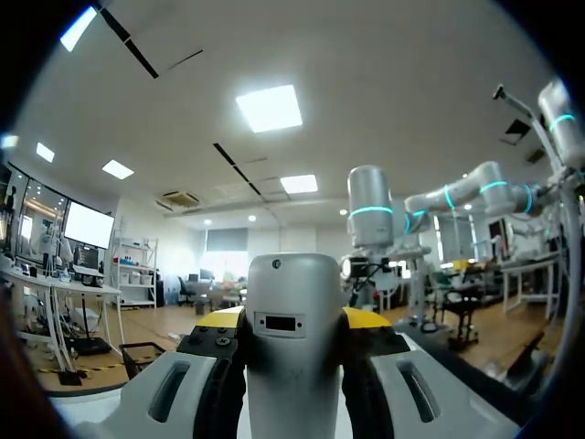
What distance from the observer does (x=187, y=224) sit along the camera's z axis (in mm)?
5261

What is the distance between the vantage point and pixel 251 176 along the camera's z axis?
10.505 ft

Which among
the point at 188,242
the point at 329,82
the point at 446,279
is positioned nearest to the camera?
the point at 329,82

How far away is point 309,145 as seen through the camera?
2462 millimetres

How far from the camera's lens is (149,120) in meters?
1.544

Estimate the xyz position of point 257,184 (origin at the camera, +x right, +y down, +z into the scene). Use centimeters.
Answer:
(-73.8, -77.9, 347.9)

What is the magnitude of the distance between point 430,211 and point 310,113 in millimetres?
1748

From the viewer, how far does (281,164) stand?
2.871 m

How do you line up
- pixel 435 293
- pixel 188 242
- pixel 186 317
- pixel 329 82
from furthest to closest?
pixel 188 242
pixel 186 317
pixel 435 293
pixel 329 82

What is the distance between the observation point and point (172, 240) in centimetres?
483.2

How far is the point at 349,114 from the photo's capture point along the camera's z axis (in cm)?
186.8

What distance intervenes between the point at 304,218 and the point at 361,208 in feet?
15.604

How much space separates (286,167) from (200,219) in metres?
3.226

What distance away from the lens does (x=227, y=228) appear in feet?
18.470

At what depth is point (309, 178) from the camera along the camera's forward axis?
333.0 cm

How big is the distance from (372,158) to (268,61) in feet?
6.832

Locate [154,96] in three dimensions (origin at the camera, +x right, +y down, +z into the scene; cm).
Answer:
(-148.9, -136.1, 125.8)

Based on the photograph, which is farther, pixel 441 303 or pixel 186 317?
pixel 186 317

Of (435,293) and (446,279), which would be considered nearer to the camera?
(446,279)

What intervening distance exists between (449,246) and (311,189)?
3854mm

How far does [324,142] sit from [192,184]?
2539 millimetres

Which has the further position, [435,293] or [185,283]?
[185,283]

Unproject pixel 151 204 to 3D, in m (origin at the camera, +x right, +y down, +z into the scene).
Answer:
(-3.740, -0.564, 3.919)
